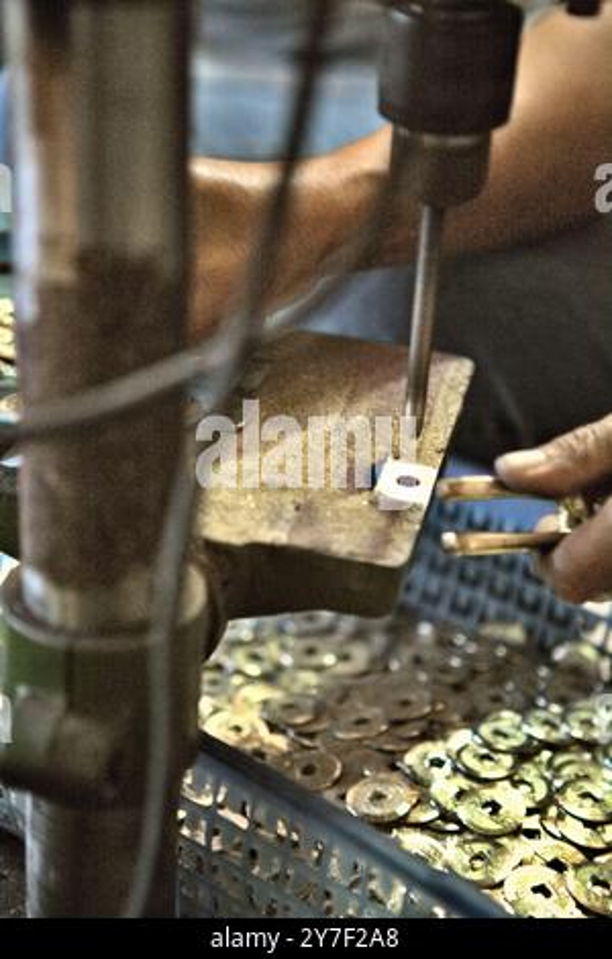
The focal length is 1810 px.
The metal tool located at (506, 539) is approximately 2.4 centimetres in width.
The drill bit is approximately 0.7 centimetres in width.
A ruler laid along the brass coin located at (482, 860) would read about 2.7 centimetres.
